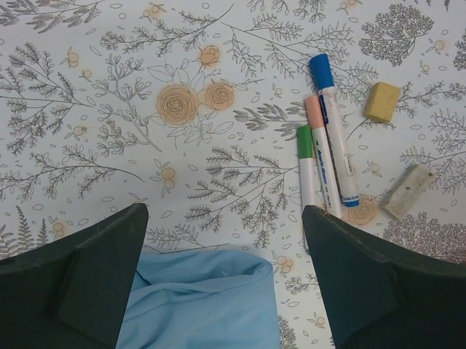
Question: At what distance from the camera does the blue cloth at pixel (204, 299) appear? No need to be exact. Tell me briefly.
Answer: 24 centimetres or so.

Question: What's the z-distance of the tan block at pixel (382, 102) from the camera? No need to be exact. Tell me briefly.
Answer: Roughly 26 centimetres from the viewpoint.

